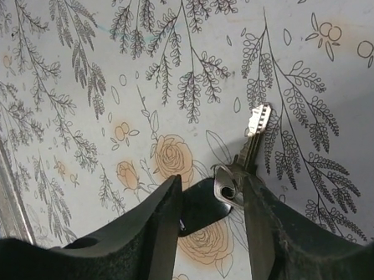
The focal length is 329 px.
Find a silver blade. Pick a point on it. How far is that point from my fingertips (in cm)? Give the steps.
Where the fingertips would meet: at (213, 181), depth ≈ 14.9 cm
Silver blade: at (257, 127), depth ≈ 14.7 cm
Ahead = object depth − fingertip depth = 14.7 − 14.9 = -0.2 cm
Right of the fingertips ≈ 2.0 cm
Down from the fingertips ≈ -2.5 cm
Straight-line distance = √(ahead² + right² + down²) = √((-0.2)² + 2.0² + (-2.5)²) = 3.2 cm
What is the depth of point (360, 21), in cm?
11.8
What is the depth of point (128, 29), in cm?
17.8
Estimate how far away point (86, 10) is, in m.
0.193
